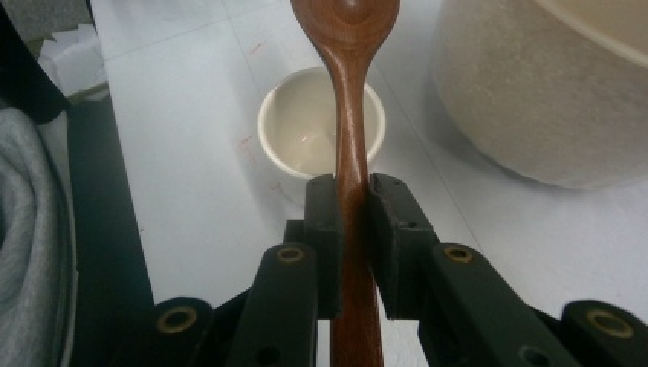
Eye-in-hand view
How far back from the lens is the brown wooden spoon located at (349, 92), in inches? 4.2
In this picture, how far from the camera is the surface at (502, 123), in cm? 17.1
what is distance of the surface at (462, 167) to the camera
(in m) 0.225
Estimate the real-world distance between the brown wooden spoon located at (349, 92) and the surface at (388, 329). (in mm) 148
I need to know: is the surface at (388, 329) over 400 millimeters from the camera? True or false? False
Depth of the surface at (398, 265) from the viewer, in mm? 73
